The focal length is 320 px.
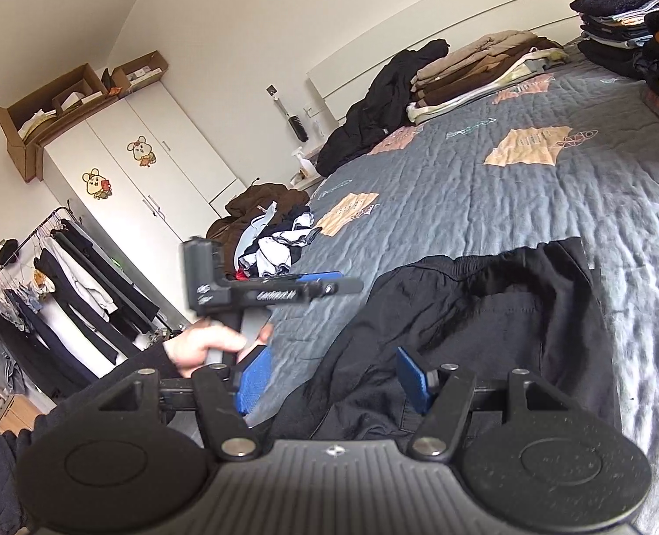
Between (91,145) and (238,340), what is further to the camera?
(91,145)

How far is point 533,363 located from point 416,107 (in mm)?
1173

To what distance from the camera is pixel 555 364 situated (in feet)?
0.70

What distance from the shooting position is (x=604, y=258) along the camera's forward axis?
0.884 ft

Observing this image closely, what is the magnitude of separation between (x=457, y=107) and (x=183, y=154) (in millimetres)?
1950

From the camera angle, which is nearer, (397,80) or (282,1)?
(397,80)

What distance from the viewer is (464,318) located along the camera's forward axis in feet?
0.97

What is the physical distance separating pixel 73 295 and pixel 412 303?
2021 mm

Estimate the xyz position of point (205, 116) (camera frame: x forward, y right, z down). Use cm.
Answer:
(219.3, -95.4, -116.7)

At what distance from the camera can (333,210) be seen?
0.96 m

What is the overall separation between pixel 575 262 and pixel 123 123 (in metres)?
2.55

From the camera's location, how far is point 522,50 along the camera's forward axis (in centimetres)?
87.8

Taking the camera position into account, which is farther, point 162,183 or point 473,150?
point 162,183

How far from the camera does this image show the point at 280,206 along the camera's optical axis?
1.28 metres

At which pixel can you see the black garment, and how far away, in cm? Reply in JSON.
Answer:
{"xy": [503, 312], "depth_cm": 27.4}

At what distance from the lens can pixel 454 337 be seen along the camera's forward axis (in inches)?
11.53

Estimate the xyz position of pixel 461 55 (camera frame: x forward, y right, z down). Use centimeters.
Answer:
(96.3, 49.0, -80.0)

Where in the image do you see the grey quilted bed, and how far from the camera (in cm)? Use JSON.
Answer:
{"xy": [534, 189], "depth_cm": 44.4}

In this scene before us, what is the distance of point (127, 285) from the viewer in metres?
1.72
